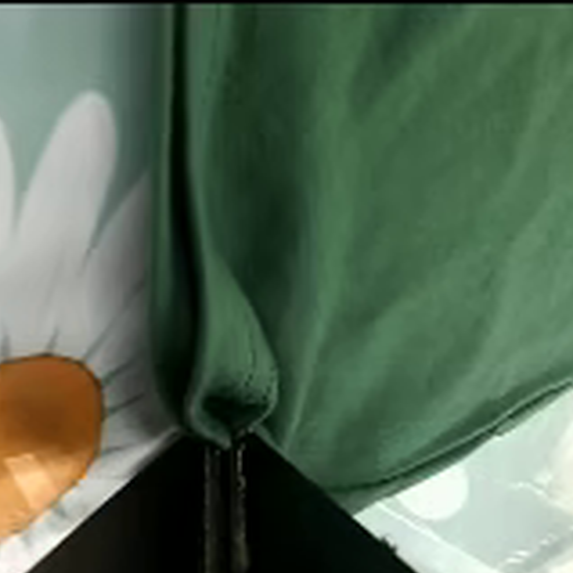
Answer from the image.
### Quick one: depth of the spot at (37, 365) in cm? A rough figure will do.
13 centimetres.

### Quick one: depth of the spot at (246, 106) in cm? A rough figure will do.
14 centimetres.

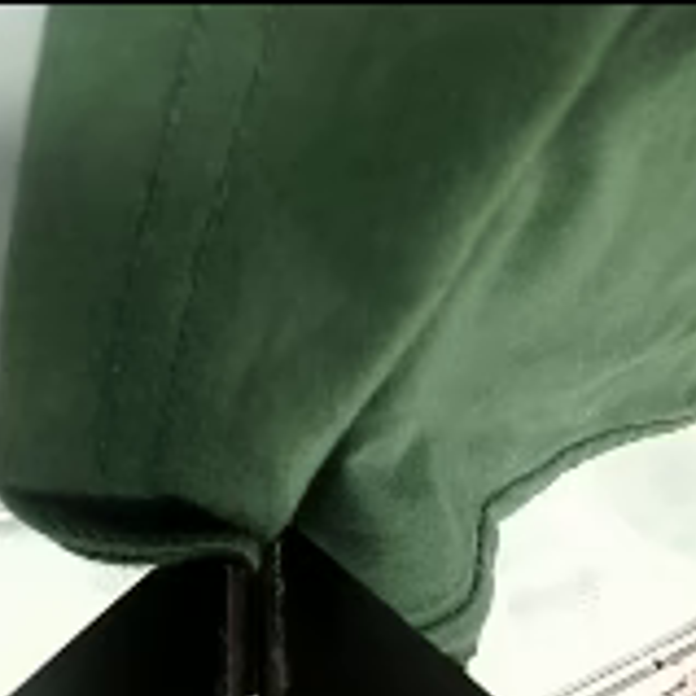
### Quick one: depth of the spot at (116, 94) in cm? A rough figure will do.
11 centimetres.

### Quick one: depth of the spot at (142, 85) in cm? A rough figure will do.
11 centimetres.

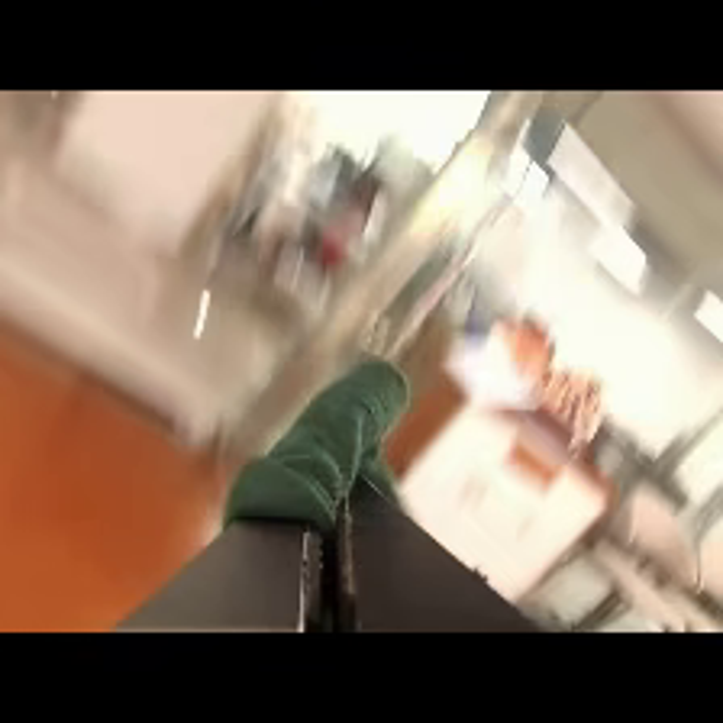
### Quick one: depth of the spot at (611, 317) in cm? A rough figure will do.
303 centimetres.

### Quick one: depth of the spot at (718, 376) in cm? A rough figure will do.
313 centimetres.

